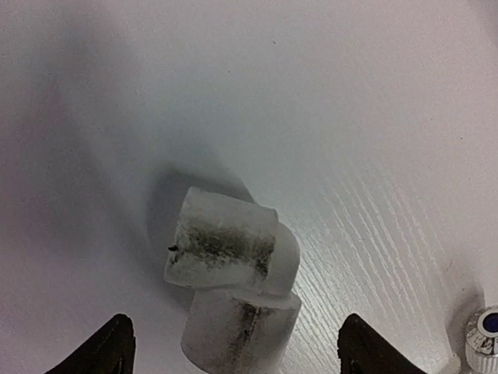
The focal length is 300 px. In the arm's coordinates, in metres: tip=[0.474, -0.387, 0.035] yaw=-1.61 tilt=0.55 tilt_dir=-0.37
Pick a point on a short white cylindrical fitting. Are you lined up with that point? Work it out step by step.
Short white cylindrical fitting: at (238, 330)
Spot straight below the gripper: (240, 329)
Error right in the picture ≈ -0.002 m
Error up in the picture ≈ 0.005 m
Picture right, in the arm's axes = (cos(yaw), sin(yaw)) = (cos(-1.61), sin(-1.61)) = (-0.039, -0.999)
Picture up, in the arm's axes = (-sin(yaw), cos(yaw)) = (0.999, -0.039)
Move = error right × picture right + error up × picture up = -0.002 × (-0.039, -0.999) + 0.005 × (0.999, -0.039) = (0.005, 0.002) m
Target = tip + move = (0.474, -0.387) + (0.005, 0.002) = (0.479, -0.385) m
Length of the move = √(0.005² + 0.002²) = 0.005 m
Lined up (within 0.02 m)? 0.005 < 0.02, so yes
